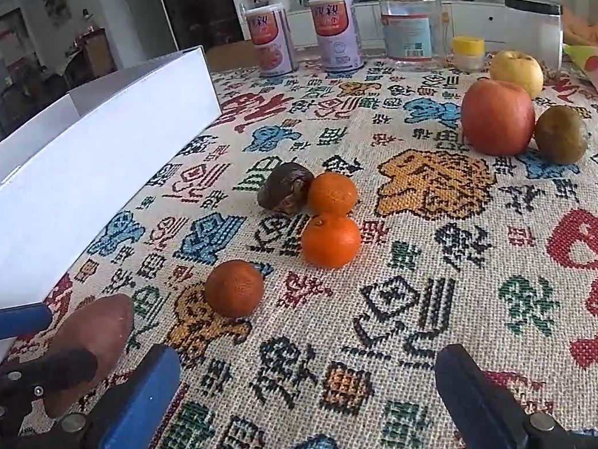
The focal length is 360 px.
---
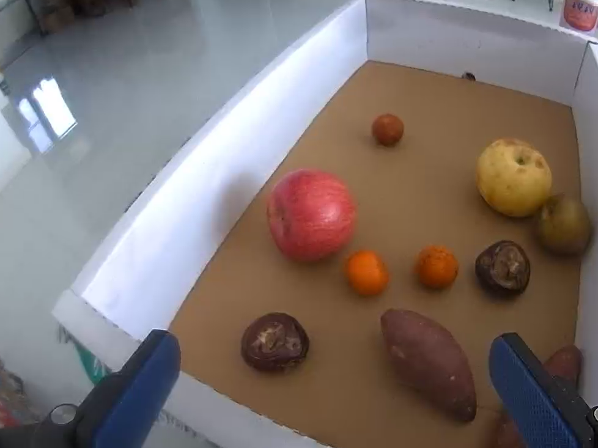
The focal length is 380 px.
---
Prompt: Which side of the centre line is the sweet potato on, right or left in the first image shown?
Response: left

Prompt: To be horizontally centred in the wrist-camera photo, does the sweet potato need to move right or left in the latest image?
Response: left

